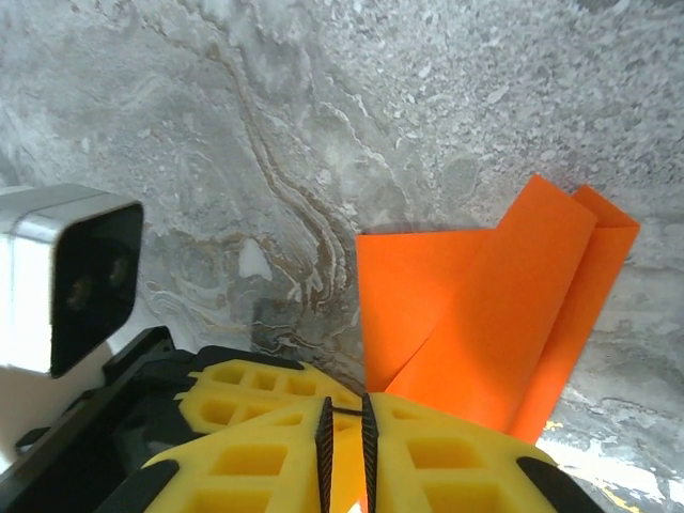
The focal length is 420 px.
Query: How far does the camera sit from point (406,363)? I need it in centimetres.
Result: From the viewpoint of this photo, point (406,363) is 12.9 cm away.
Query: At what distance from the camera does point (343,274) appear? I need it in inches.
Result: The estimated depth of point (343,274) from the camera is 5.8 in.
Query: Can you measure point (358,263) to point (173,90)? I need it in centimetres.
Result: The estimated distance from point (173,90) to point (358,263) is 13.4 cm.
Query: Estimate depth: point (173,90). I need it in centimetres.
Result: The estimated depth of point (173,90) from the camera is 20.1 cm.
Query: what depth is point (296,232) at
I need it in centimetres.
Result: The camera sees point (296,232) at a depth of 16.0 cm.
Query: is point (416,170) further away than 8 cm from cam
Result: Yes
